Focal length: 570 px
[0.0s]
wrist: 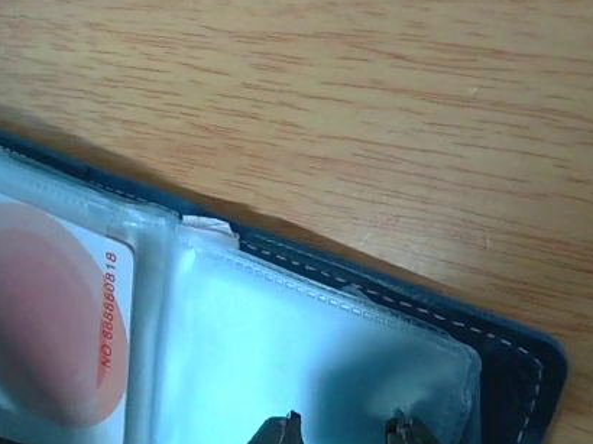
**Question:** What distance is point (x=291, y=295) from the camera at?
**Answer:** 98 mm

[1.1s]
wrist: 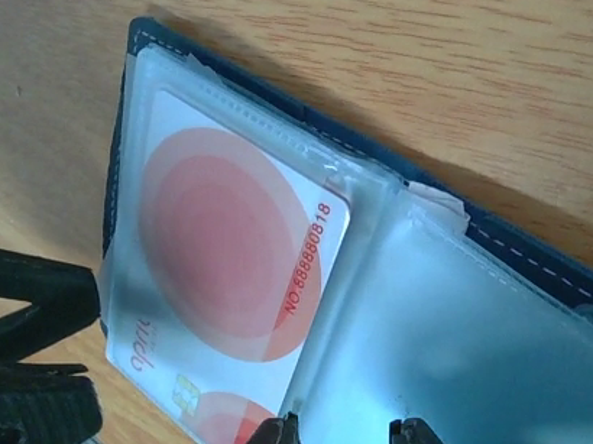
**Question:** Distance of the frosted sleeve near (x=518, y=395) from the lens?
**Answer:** 86 mm

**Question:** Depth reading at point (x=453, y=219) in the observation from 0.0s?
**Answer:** 87 mm

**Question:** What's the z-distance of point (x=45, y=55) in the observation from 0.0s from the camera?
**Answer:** 132 mm

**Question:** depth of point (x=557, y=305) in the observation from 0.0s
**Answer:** 81 mm

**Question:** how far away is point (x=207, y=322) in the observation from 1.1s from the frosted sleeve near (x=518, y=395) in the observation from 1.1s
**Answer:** 74 mm

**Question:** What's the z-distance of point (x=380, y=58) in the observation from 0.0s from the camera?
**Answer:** 89 mm

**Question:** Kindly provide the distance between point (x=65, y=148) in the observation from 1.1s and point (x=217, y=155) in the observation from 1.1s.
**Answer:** 91 mm

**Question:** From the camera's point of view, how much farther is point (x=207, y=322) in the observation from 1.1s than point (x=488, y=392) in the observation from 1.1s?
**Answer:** 45 mm

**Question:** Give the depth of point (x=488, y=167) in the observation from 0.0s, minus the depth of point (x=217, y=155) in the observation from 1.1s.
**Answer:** -37 mm

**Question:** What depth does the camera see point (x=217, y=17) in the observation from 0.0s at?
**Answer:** 104 mm

